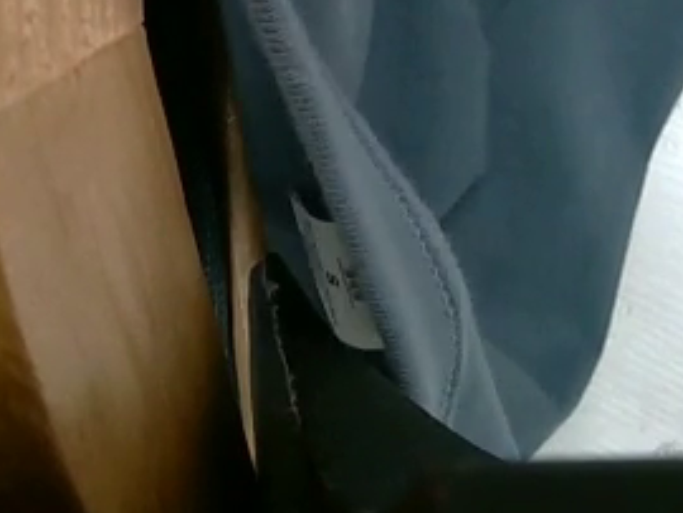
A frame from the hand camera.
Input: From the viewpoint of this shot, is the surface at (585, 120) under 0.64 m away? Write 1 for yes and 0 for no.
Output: 1
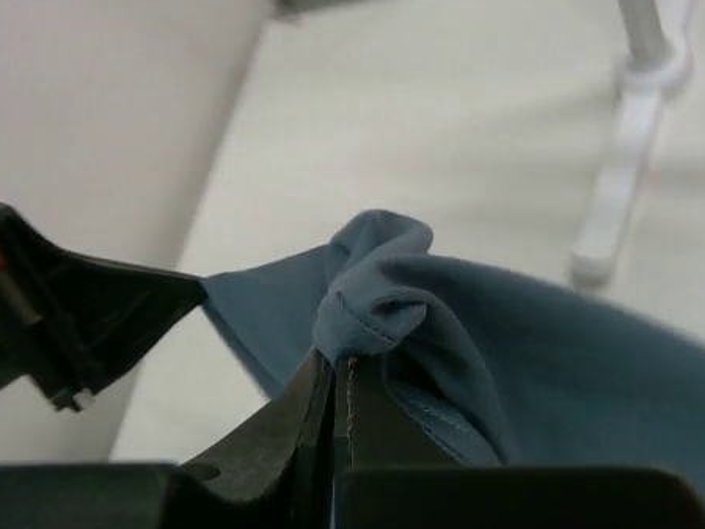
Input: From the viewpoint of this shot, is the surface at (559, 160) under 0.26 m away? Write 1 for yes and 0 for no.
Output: 0
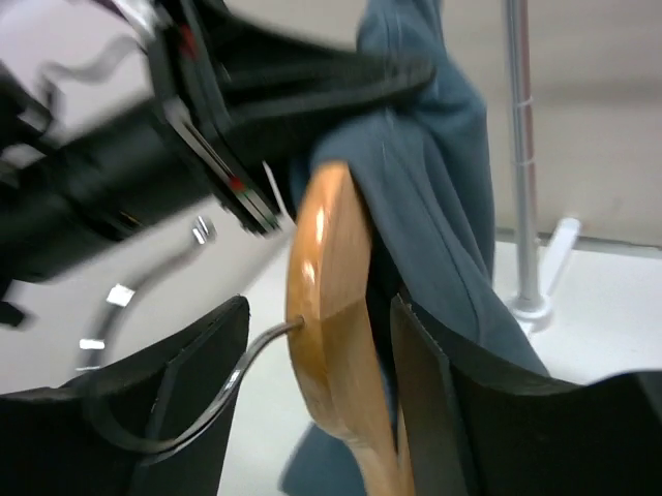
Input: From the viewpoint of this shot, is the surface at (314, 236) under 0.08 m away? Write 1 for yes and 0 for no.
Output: 0
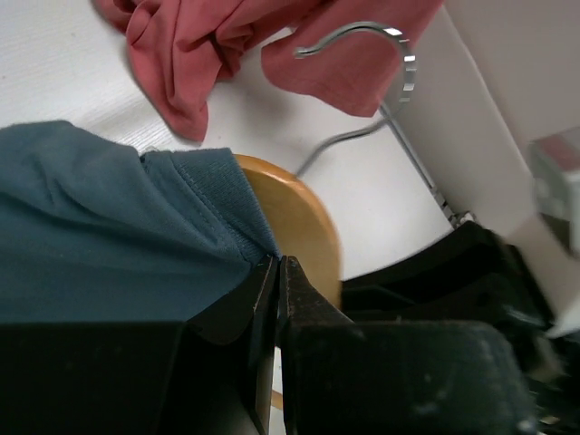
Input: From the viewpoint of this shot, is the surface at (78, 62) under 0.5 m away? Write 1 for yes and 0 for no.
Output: 1
